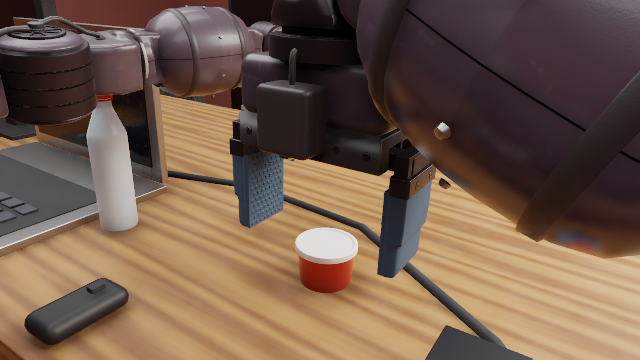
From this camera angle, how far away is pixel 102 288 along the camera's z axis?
57.7 centimetres

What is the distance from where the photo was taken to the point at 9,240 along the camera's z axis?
2.325ft

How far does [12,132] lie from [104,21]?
2709 mm

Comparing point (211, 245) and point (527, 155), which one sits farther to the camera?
point (211, 245)

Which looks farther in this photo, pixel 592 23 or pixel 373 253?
pixel 373 253

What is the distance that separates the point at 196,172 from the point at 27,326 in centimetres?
55.8

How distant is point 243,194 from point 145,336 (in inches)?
13.18

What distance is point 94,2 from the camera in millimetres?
3481

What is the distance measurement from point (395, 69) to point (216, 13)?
1.787 ft

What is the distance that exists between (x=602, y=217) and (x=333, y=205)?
773 mm

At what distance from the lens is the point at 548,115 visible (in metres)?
0.126

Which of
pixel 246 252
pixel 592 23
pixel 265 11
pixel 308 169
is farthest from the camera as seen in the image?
pixel 265 11

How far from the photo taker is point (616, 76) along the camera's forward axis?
0.378 feet

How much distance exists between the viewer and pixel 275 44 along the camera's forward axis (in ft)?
0.781

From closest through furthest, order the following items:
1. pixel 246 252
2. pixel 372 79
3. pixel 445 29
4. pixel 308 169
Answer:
1. pixel 445 29
2. pixel 372 79
3. pixel 246 252
4. pixel 308 169

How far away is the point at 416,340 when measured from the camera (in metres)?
0.548

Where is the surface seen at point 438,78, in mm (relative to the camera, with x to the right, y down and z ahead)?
(38, -33, 147)

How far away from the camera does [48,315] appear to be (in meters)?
0.528

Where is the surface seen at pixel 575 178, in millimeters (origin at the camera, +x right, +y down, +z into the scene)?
(71, 0, 127)

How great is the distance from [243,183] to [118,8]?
155.35 inches

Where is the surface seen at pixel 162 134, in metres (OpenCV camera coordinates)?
(-0.312, -0.090, 0.906)

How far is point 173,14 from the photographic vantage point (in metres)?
0.613
